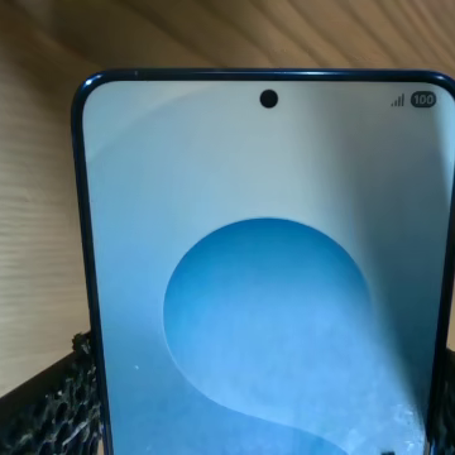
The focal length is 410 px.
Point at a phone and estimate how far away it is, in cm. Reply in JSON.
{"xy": [272, 178], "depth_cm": 7.8}
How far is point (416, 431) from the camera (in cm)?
9.0
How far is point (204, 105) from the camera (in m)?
0.075
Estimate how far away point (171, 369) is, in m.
0.087
